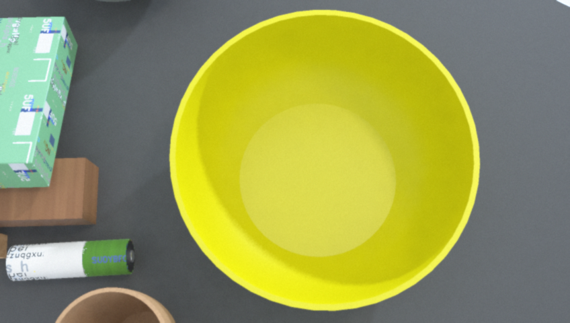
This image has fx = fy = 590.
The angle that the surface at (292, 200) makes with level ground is 0 degrees.
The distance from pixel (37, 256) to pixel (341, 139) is 196 millimetres.
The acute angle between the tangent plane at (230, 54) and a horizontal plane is 88 degrees.
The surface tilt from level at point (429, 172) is 54 degrees.
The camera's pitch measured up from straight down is 14 degrees.
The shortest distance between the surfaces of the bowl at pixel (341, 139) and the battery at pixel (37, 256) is 49 millimetres.
